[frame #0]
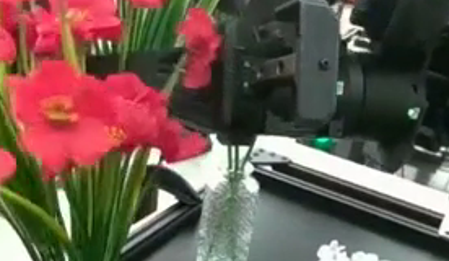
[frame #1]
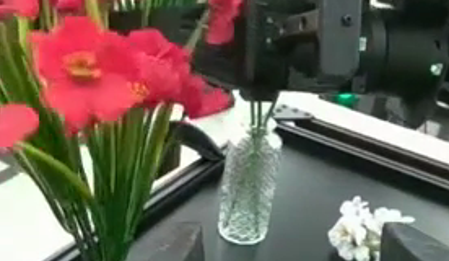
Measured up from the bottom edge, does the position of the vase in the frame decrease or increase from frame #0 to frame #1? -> Increase
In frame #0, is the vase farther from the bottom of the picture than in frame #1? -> No
